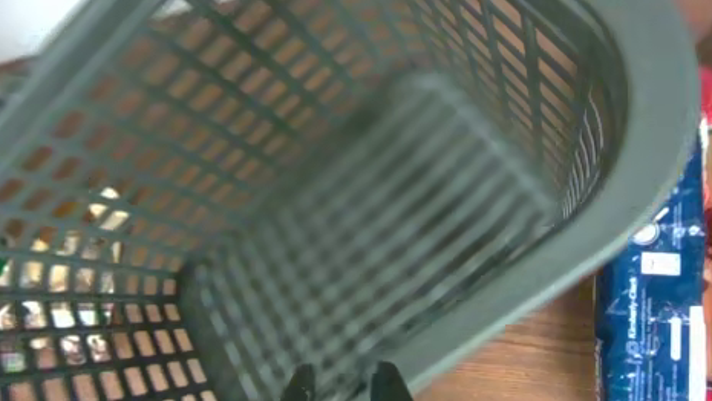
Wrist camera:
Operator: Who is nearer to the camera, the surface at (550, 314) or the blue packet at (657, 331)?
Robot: The blue packet at (657, 331)
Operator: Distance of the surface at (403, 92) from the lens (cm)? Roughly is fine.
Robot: 49 centimeters
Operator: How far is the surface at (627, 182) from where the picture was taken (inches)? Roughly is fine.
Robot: 6 inches
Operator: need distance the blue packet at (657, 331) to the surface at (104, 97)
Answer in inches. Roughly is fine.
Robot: 16 inches
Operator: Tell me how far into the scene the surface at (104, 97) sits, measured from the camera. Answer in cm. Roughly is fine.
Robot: 35 centimeters
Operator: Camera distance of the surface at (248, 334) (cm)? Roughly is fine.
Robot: 50 centimeters
